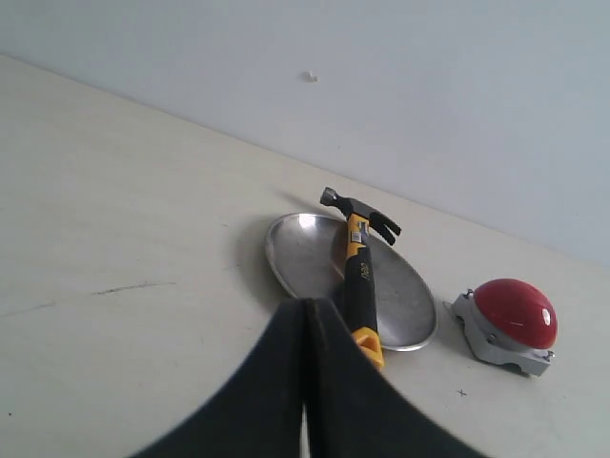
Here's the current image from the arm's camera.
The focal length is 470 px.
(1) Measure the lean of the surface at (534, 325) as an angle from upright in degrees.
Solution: 44 deg
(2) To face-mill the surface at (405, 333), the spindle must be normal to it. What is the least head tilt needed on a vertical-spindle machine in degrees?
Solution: 16 deg
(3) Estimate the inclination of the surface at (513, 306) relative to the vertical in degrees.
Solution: 51 deg
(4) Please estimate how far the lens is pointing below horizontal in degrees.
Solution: 29 deg
